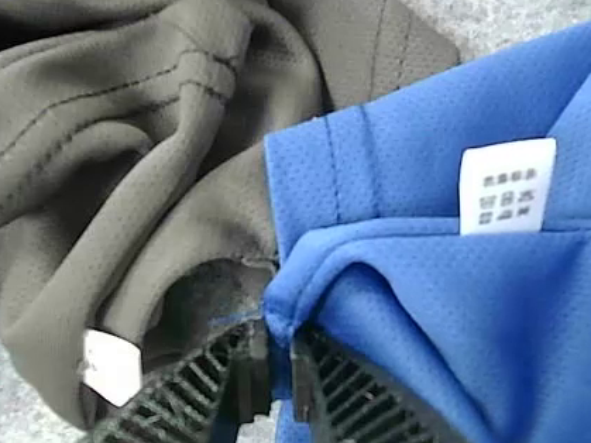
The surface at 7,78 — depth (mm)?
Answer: The depth is 116mm.
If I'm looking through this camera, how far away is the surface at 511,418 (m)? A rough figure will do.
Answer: 0.11m or so.
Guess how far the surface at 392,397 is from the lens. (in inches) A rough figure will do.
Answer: Approximately 4in.
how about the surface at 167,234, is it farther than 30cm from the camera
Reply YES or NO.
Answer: NO
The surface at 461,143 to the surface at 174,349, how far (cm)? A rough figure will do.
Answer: Roughly 7cm in a straight line.
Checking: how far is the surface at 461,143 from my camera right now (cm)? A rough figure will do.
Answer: The surface at 461,143 sits about 11cm away.
